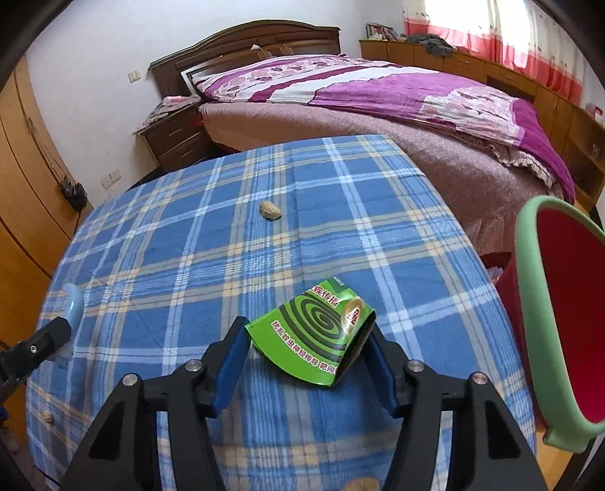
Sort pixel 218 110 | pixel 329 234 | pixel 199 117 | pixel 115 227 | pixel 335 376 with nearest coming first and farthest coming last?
pixel 335 376
pixel 329 234
pixel 115 227
pixel 218 110
pixel 199 117

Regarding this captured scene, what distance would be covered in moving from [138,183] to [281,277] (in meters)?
1.973

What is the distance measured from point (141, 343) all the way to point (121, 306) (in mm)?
53

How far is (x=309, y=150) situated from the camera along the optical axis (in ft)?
0.897

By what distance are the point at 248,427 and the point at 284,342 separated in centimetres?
5.6

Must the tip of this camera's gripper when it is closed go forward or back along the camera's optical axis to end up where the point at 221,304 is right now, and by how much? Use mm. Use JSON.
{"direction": "forward", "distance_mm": 24}

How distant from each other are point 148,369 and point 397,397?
0.524 feet

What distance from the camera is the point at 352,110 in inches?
24.38

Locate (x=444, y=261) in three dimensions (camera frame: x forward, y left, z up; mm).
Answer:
(147, -103, 1)

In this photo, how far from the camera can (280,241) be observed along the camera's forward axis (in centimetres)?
18.1

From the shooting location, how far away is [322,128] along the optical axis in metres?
0.666

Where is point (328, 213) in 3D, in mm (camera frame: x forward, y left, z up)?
(192, -21, 41)

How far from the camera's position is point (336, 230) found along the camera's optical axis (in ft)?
0.586

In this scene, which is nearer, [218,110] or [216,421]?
[216,421]

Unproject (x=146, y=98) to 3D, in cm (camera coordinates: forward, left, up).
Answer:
(110.9, 118.8, 124.2)

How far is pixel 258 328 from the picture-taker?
0.113 m

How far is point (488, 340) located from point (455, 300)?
0.037 m

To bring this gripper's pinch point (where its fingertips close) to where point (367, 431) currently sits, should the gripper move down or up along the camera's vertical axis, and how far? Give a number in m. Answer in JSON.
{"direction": "down", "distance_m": 0.050}

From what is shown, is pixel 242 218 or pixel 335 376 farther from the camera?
pixel 242 218

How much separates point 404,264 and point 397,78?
1298mm

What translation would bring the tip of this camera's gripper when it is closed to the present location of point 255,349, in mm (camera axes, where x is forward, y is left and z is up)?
(1, 30, -16)

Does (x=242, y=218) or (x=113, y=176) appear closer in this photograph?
(x=242, y=218)

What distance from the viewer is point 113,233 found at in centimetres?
24.4

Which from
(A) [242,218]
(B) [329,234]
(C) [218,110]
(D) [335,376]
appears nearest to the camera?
(D) [335,376]

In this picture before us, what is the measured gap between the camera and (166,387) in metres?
0.065

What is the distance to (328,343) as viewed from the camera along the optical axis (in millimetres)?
101

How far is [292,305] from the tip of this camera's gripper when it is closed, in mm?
18
